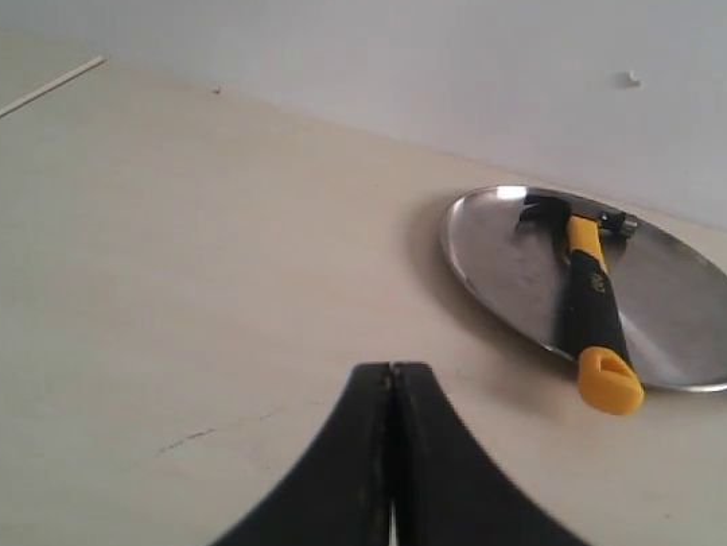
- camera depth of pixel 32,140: 53.0 centimetres
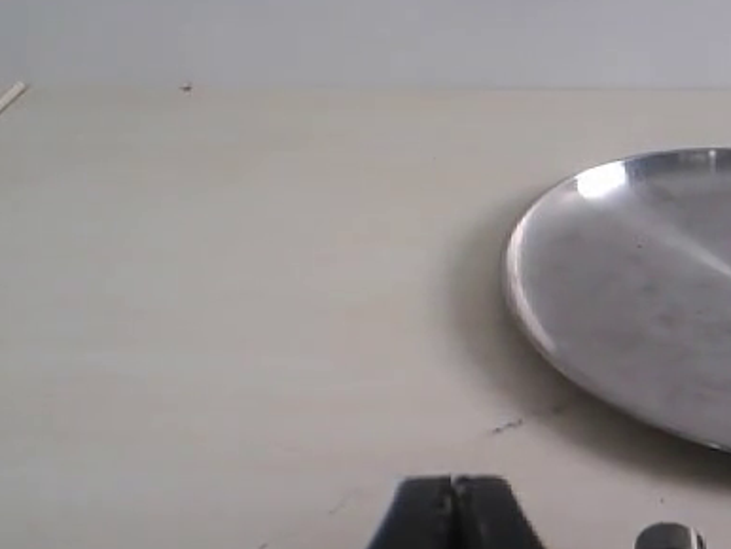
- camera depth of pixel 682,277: 45.7 centimetres
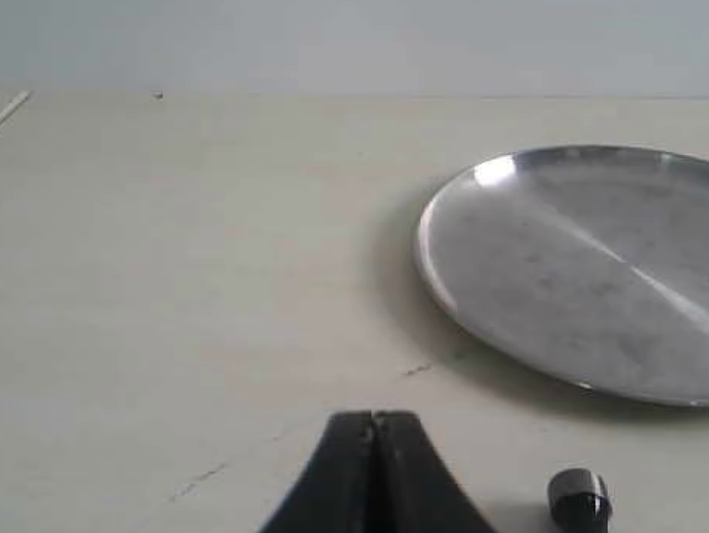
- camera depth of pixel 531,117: 63.3 centimetres
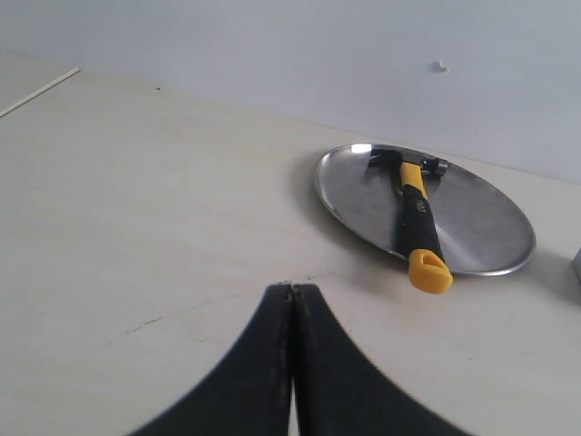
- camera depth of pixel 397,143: 70.0 centimetres
